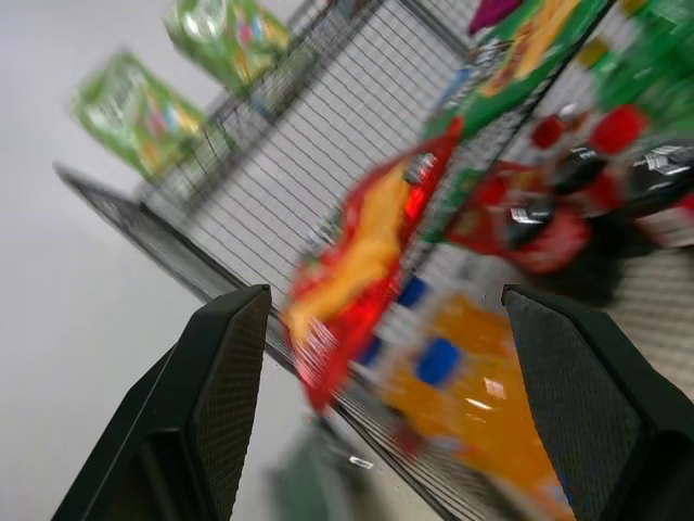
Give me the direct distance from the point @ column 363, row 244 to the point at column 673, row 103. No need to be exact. around 38 cm
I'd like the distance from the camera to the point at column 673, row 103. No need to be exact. around 40 cm
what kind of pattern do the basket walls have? They're an open wire mesh forming a grid.
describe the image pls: Between two black gripper fingers there's a tilted view of wire mesh baskets holding red and green snack bags, green packets, and bottles with orange, dark and green contents, next to a pale surface.
